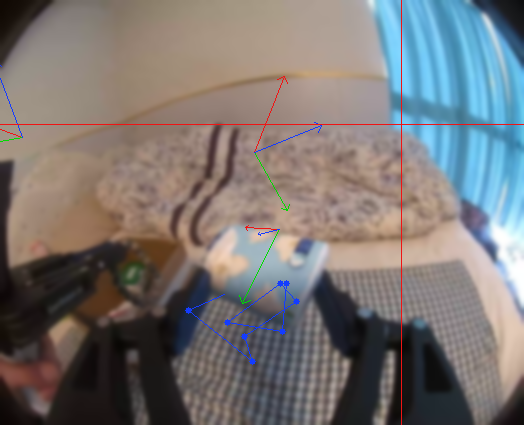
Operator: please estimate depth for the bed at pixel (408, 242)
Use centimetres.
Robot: 48 centimetres.
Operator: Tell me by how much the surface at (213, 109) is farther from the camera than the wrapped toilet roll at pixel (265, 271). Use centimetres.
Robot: 109 centimetres.
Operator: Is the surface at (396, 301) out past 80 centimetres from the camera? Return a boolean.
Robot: False
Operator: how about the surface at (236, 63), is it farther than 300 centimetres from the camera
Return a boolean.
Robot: False
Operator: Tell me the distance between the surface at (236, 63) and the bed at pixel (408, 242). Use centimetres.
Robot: 134 centimetres.
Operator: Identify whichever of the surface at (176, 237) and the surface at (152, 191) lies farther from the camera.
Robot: The surface at (152, 191).
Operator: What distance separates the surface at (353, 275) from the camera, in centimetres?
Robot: 43 centimetres.
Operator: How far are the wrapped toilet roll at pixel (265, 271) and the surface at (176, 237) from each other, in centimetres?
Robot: 66 centimetres.
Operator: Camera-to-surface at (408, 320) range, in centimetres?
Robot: 29 centimetres.
